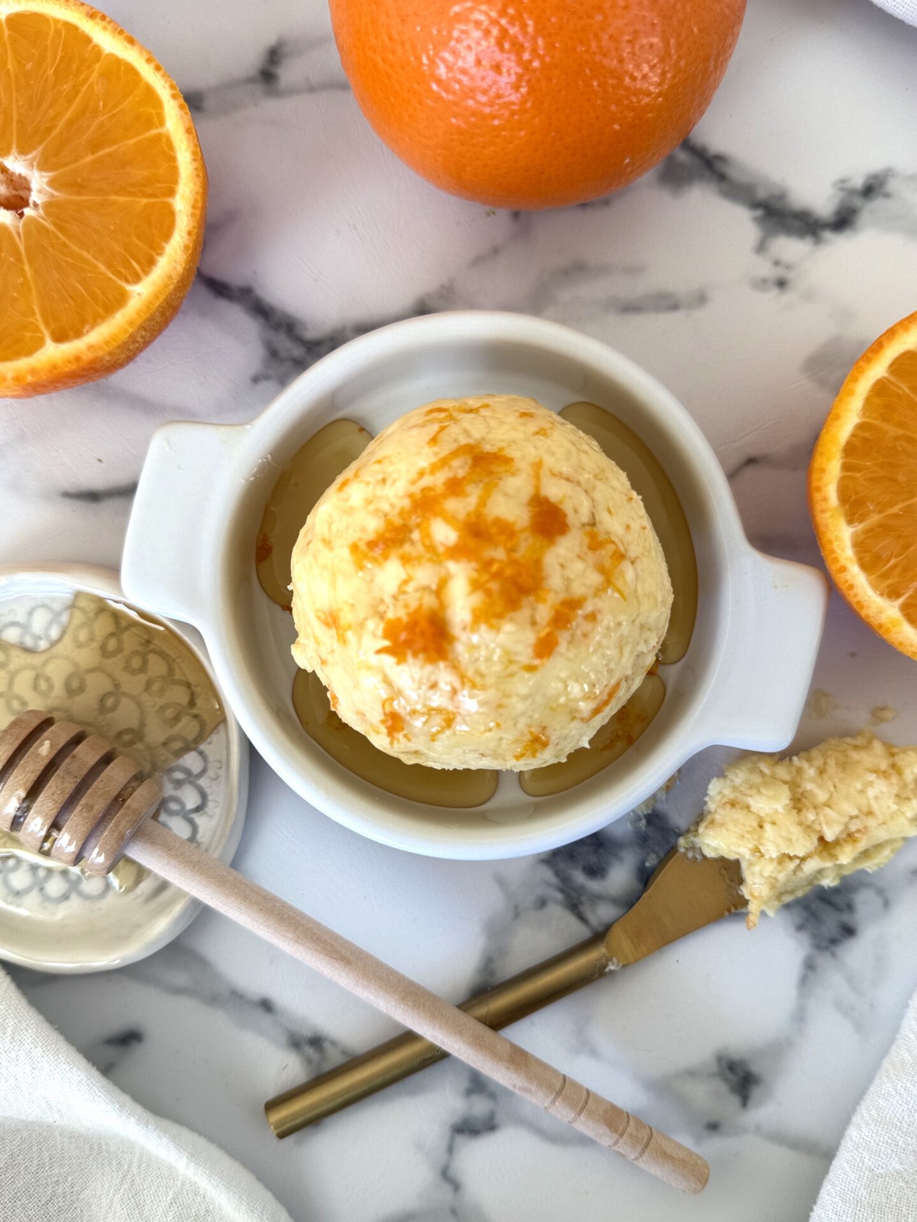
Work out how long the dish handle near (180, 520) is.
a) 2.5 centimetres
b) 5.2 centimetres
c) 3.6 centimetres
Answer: c) 3.6 centimetres
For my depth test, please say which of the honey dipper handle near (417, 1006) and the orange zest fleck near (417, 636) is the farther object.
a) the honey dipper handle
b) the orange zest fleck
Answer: a) the honey dipper handle
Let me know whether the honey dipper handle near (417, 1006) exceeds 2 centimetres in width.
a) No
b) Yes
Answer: a) No
